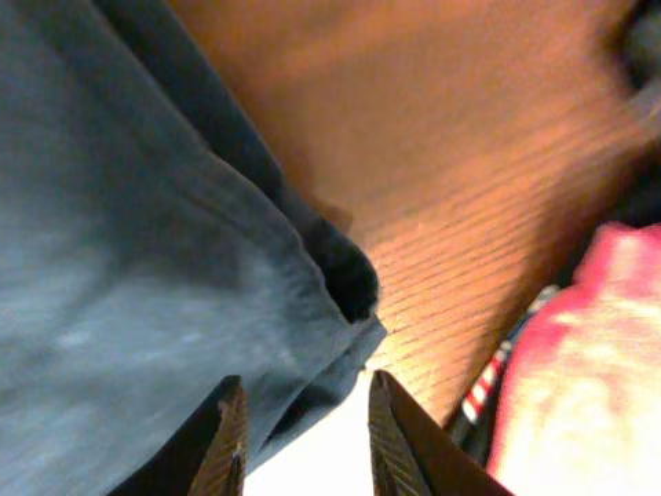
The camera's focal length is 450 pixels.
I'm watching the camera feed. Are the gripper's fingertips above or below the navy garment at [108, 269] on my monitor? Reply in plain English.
The gripper's fingertips appear below the navy garment at [108, 269] in the image.
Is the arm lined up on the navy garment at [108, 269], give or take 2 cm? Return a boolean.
false
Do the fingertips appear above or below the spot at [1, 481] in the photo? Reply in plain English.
In the photo, the fingertips are above the spot at [1, 481].
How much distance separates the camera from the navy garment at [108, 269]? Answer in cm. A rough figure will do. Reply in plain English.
Roughly 12 cm.
